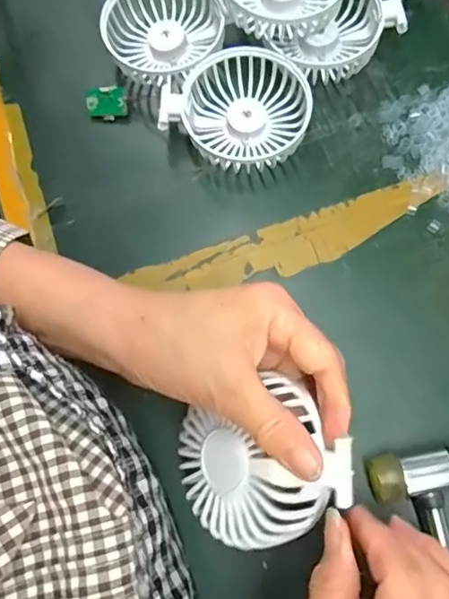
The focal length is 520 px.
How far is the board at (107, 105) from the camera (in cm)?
39.6
